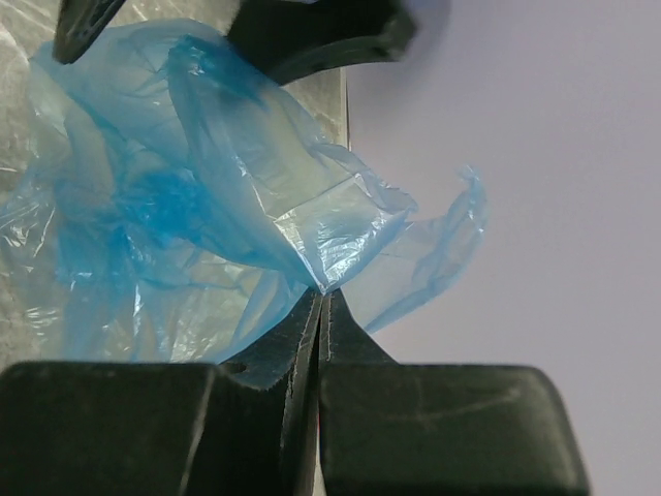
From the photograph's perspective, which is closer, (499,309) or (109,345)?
(109,345)

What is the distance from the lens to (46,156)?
1.166ft

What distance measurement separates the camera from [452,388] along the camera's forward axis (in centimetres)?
3.3

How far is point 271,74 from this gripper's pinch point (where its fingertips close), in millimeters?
121

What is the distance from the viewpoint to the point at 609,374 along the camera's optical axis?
0.447 m

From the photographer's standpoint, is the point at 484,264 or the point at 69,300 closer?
the point at 69,300

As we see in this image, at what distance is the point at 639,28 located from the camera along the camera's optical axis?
0.455 m

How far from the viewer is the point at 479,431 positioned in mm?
31

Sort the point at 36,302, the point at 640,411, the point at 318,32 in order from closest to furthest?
the point at 318,32, the point at 36,302, the point at 640,411

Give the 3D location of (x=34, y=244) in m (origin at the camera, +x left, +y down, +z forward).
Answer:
(0.261, -0.001, 0.345)

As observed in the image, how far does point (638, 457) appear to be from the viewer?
1.393 ft

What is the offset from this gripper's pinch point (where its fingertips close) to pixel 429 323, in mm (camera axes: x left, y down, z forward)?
(-139, 97, 450)

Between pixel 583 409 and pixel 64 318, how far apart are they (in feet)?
1.793

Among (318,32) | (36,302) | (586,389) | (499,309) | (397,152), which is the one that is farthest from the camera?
(397,152)

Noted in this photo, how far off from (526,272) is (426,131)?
0.258 metres

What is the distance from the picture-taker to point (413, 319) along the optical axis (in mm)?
618

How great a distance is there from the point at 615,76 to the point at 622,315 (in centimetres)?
27.4

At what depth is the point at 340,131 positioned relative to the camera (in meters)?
0.675

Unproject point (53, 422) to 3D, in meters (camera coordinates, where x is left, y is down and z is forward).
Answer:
(0.022, 0.014, 0.031)

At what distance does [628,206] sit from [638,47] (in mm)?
180

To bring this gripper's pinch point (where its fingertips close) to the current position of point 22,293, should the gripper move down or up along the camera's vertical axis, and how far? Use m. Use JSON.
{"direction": "down", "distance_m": 0.022}

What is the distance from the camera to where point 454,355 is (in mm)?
569

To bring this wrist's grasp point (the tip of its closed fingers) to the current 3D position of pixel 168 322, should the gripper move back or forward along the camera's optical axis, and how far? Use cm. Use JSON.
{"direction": "forward", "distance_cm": 23.5}

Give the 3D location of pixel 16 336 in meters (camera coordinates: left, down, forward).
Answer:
(0.265, 0.074, 0.331)

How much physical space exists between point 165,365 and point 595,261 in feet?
1.744

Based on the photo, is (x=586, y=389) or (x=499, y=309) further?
(x=499, y=309)

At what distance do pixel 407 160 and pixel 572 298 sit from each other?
1.006ft
